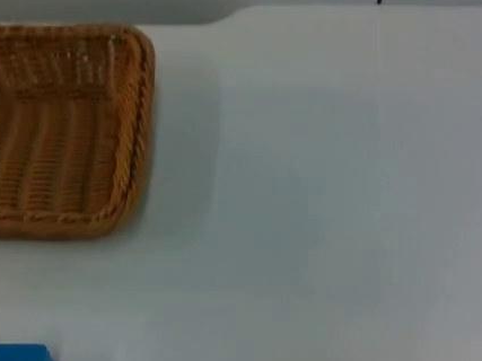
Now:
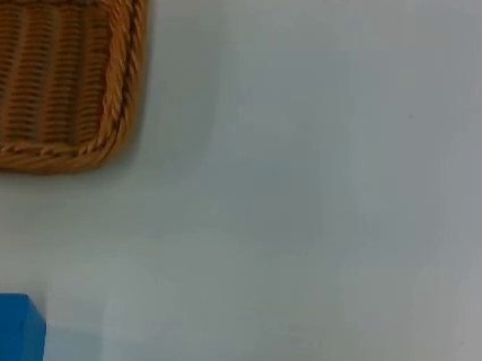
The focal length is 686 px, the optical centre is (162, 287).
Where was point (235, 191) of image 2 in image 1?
[231, 254]
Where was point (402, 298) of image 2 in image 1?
[383, 347]
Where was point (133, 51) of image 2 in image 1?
[140, 135]
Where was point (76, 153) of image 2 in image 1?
[89, 220]
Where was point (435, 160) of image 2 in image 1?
[409, 226]
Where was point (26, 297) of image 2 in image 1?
[44, 347]
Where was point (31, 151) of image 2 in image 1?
[49, 218]
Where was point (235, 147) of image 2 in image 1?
[230, 216]
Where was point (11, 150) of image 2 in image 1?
[32, 217]
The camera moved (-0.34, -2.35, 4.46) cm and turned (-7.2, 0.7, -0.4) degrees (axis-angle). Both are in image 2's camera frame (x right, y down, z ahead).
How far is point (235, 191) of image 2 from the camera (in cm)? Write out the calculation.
Match in image 1: (231, 254)
Lens distortion: small
Corrected for the turn = (231, 254) rotated by (7.2, -0.7, 0.4) degrees = (224, 167)
Shift in y = 167 − 191 = -24 px
Pixels from centre = 167 − 287 = -120 px
Depth = (focal length × move down − pixels from centre × move ahead) ÷ shift = (686 × (-2.35) − (-120) × 4.46) ÷ (-24) = (-1612.1 − (-535.2)) ÷ (-24) = -1076.9 ÷ (-24) = 44.9 cm
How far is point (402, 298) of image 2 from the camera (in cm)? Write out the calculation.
Match in image 1: (383, 347)
Lens distortion: small
Corrected for the turn = (383, 347) rotated by (7.2, -0.7, 0.4) degrees = (373, 262)
Shift in y = 262 − 298 = -36 px
Pixels from centre = 262 − 287 = -25 px
Depth = (focal length × move down − pixels from centre × move ahead) ÷ shift = (686 × (-2.35) − (-25) × 4.46) ÷ (-36) = (-1612.1 − (-111.5)) ÷ (-36) = -1500.6 ÷ (-36) = 41.7 cm
